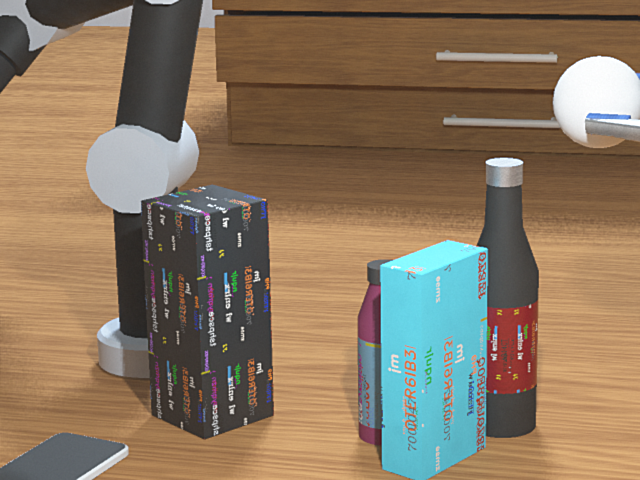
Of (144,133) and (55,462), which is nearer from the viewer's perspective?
(55,462)

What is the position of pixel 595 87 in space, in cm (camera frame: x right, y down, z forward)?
(19.7, -10.9, 114.9)

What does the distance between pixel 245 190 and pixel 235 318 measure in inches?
33.05

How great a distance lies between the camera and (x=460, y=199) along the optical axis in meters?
2.118

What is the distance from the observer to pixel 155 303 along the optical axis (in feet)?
4.513

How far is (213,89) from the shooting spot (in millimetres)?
2904

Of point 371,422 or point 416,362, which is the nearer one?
point 416,362

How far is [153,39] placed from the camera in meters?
1.424

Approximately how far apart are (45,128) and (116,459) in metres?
1.366

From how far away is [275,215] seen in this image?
2058 mm

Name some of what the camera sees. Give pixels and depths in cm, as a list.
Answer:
- box [433,358]: 125.4 cm

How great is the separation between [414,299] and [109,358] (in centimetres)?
38.8

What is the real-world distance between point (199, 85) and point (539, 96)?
82.9 cm

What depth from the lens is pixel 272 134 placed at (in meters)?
2.421

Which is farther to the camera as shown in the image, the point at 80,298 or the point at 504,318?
the point at 80,298

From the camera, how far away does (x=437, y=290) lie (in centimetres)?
124.3

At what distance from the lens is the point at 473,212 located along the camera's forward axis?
80.87 inches

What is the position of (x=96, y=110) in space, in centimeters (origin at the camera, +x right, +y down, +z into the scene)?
(-38.0, -22.0, 273.8)
